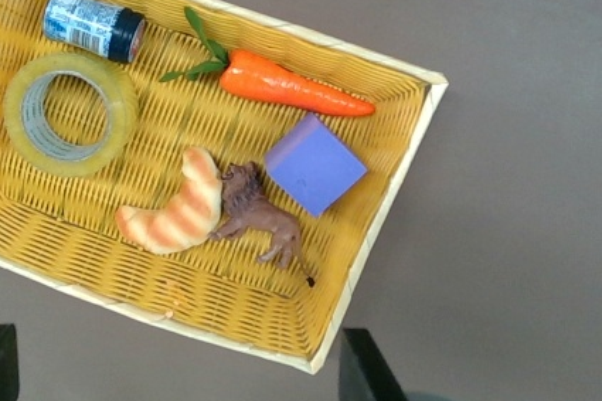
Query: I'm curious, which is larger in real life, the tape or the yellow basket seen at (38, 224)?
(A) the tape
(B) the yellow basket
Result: B
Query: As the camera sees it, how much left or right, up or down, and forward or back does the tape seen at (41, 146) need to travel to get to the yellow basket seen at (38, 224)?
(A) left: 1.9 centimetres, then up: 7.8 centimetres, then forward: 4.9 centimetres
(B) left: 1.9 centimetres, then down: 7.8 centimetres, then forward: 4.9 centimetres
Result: B
